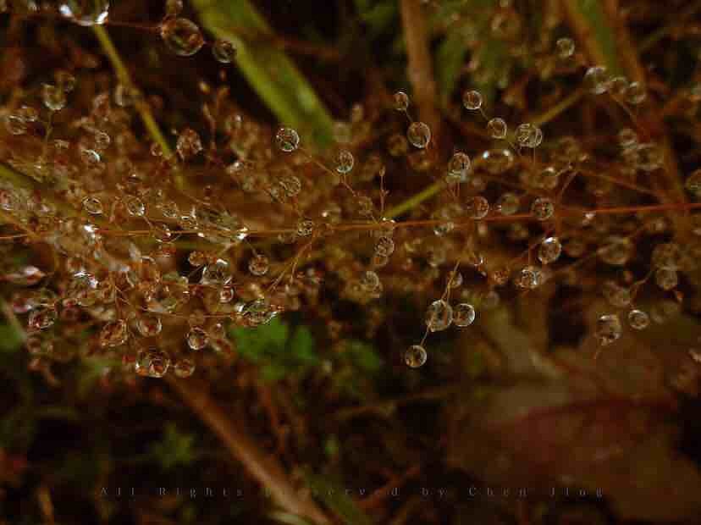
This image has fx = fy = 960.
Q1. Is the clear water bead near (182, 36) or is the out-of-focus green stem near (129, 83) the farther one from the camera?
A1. out-of-focus green stem

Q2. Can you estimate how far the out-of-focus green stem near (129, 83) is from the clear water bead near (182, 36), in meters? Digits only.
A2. 0.022

